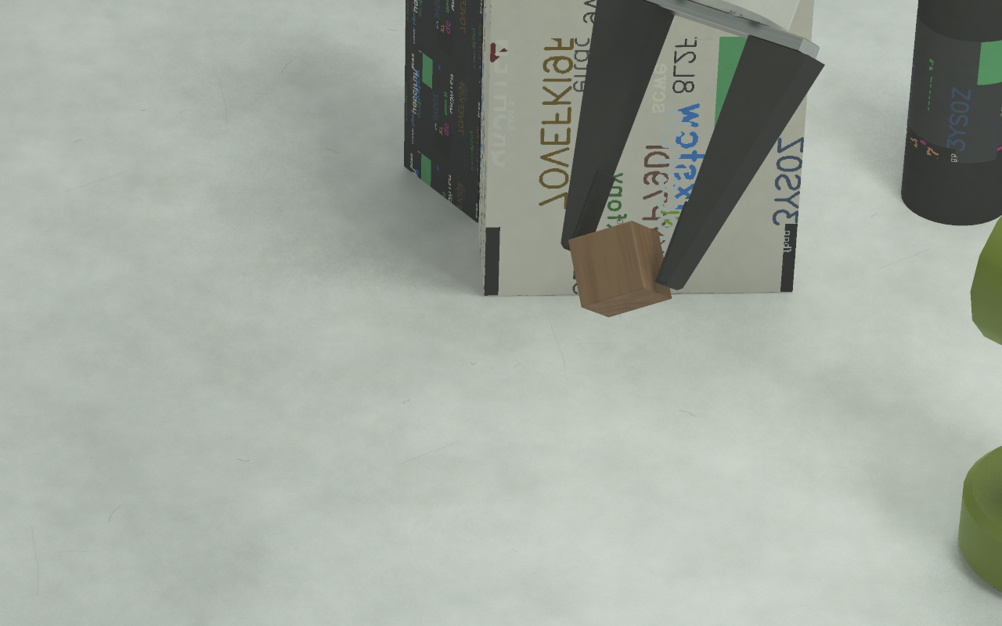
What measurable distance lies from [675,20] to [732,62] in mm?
39

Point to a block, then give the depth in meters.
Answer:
[618, 268], 1.532 meters

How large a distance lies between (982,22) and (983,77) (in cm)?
3.4

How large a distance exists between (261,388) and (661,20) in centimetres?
53.1

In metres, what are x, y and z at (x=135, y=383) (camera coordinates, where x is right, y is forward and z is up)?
(-0.187, 2.031, -0.036)

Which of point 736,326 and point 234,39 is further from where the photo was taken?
point 234,39

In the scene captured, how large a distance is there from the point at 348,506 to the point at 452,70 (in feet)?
0.99

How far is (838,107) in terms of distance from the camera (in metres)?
2.28

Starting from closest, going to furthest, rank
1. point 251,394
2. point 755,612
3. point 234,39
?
1. point 755,612
2. point 251,394
3. point 234,39

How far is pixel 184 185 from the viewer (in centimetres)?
219.4

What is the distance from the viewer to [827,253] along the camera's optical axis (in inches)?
84.62

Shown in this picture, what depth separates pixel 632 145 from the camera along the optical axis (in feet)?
6.76

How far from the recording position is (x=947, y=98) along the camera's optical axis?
2.14m

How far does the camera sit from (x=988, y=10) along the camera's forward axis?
2.10 m

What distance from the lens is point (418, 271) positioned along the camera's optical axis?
212.6cm

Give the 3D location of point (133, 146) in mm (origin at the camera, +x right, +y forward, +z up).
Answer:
(-206, 2228, 93)

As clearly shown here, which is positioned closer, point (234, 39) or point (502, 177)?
point (502, 177)

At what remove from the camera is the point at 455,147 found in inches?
85.09
